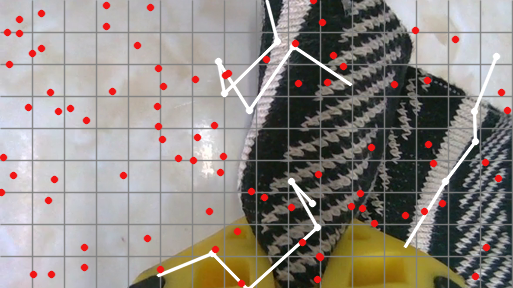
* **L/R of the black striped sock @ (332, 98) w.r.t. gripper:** Right
